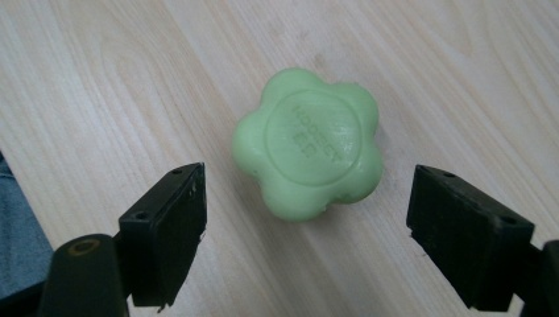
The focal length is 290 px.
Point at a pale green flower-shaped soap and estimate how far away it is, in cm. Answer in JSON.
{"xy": [305, 148], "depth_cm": 11.2}
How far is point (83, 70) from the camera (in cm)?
14.8
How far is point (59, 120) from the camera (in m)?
0.14
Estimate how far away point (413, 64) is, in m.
0.16
